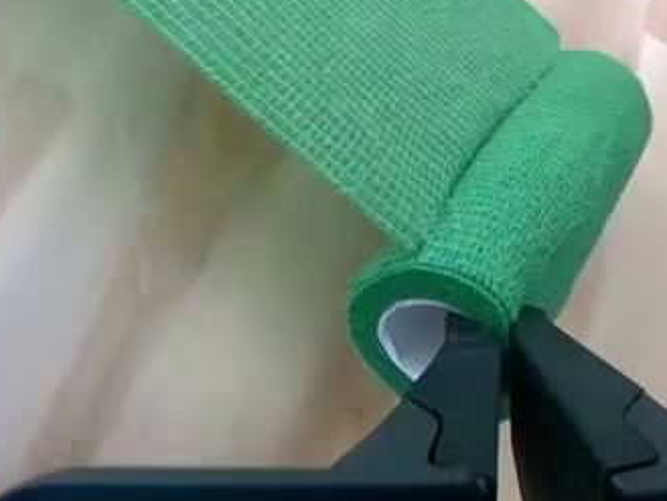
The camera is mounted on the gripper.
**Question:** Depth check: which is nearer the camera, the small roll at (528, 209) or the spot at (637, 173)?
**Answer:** the small roll at (528, 209)

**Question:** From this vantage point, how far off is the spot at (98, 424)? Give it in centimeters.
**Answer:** 13.6 centimeters

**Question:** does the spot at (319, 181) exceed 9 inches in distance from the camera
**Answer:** no

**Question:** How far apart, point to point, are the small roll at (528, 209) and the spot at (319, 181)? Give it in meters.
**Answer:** 0.064 meters

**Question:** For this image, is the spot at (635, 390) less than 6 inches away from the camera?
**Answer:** yes

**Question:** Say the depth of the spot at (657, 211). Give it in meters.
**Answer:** 0.194 meters

